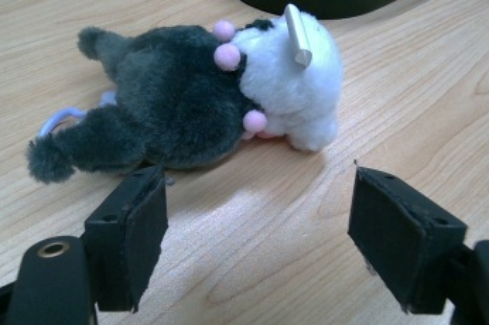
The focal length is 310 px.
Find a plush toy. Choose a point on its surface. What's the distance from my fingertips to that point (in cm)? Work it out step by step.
Where the fingertips would meet: pixel (256, 190), depth ~ 11.4 cm
Plush toy: pixel (214, 88), depth ~ 12.0 cm
Forward = object depth - fingertip depth = 12.0 - 11.4 = 0.6 cm
Right of the fingertips ~ -1.6 cm
Down from the fingertips ~ -3.9 cm
Distance = sqrt(forward**2 + right**2 + down**2) = sqrt(0.6**2 + (-1.6)**2 + (-3.9)**2) = 4.3 cm
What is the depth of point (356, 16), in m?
0.222
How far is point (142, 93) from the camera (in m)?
0.118
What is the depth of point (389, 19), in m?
0.219
